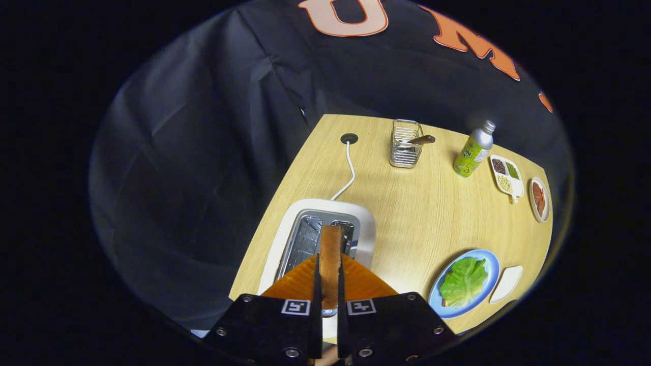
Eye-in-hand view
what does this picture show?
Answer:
a robot gripper holds a brown, bread-like piece over a white toaster on a wooden table with some food and a bottle on it.
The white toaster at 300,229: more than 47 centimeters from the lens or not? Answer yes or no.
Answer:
No
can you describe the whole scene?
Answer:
a light wooden table stands in front of dark fabric with big orange letters on it. a white appliance with a cord sits near the gripper, and further back there's a wire basket and a green bottle with a silver cap. on the right are a blue-rimmed plate of leafy greens, a divided dish and a few other small items.
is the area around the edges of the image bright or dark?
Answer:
dark, almost black
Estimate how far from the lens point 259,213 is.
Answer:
Roughly 89.0 centimeters.
